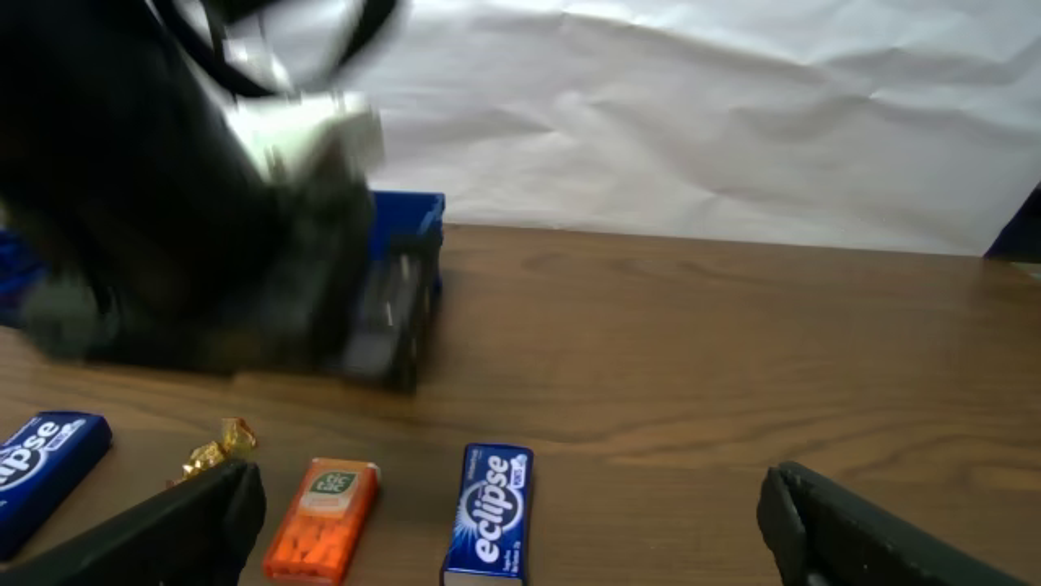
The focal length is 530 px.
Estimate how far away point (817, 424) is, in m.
0.362
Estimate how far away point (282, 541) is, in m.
0.250
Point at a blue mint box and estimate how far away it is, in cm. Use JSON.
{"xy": [485, 560], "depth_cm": 24.2}
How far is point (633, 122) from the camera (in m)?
0.549
